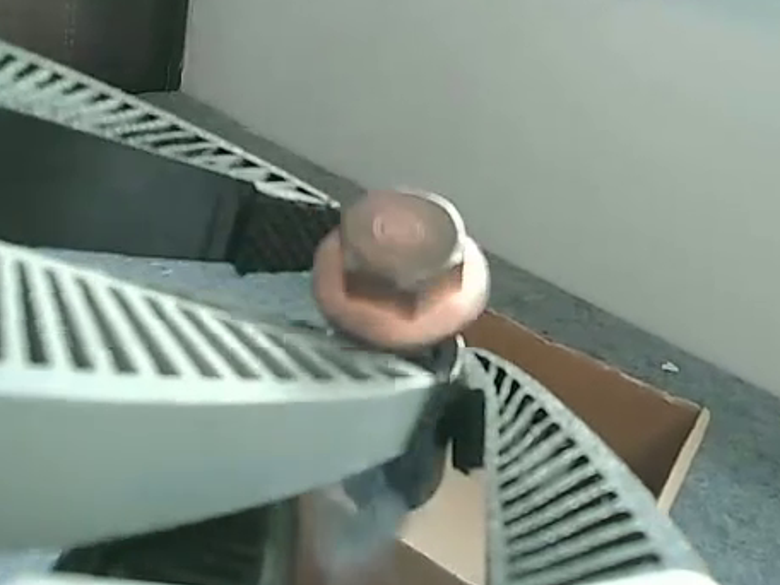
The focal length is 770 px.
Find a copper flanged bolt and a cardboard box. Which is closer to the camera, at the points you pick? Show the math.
Copper flanged bolt: at (401, 279), depth ≈ 10.4 cm
Cardboard box: at (428, 577), depth ≈ 23.1 cm
Comparison: 10.4 < 23.1
Answer: copper flanged bolt
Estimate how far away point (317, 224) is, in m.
0.126
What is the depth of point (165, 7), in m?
0.734
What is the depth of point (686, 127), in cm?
46.3
